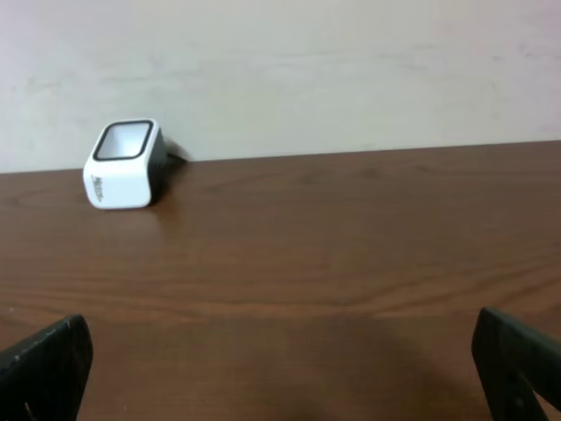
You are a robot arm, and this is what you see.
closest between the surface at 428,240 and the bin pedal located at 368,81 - Bin pedal not found
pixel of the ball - Not in frame
